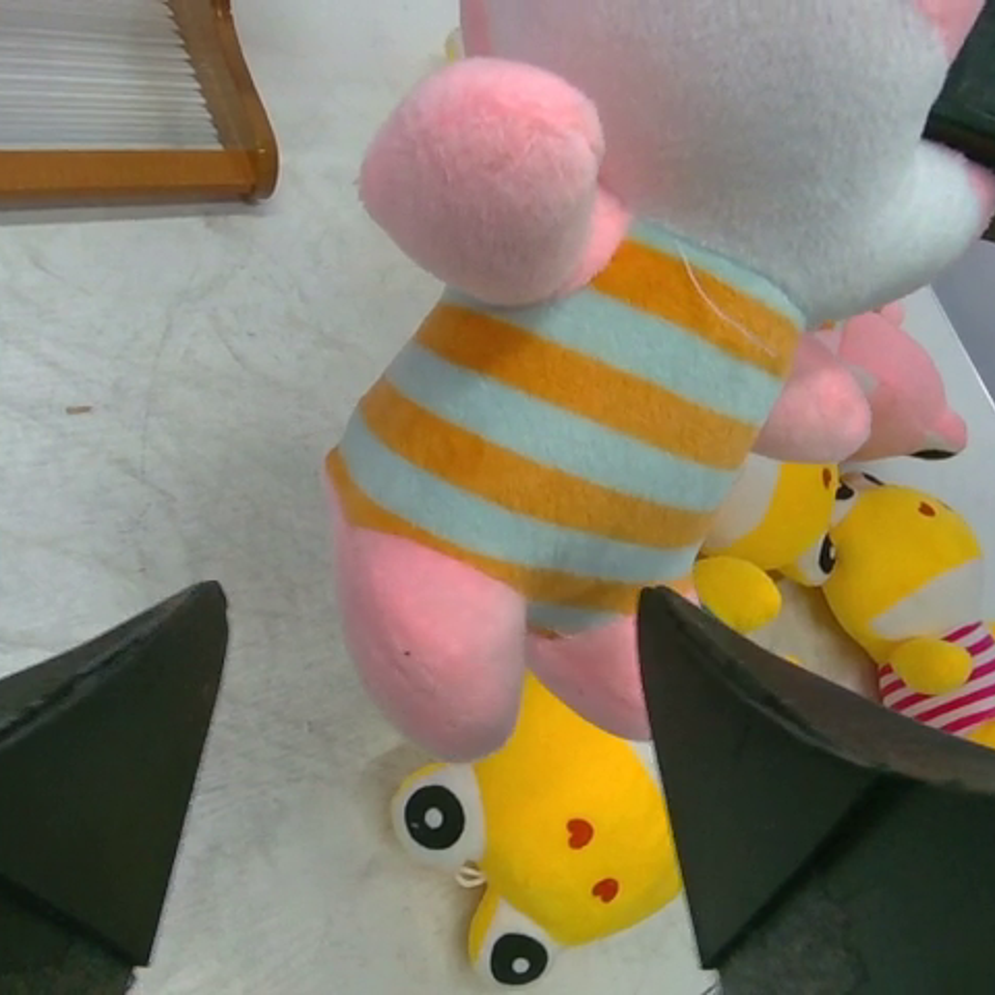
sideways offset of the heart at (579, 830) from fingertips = right 4.8 cm
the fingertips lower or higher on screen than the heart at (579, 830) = higher
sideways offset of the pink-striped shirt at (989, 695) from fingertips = right 29.4 cm
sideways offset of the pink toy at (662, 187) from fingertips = right 3.6 cm
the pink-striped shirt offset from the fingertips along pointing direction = 12.4 cm
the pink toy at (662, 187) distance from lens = 12.7 cm
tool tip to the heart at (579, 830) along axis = 1.6 cm
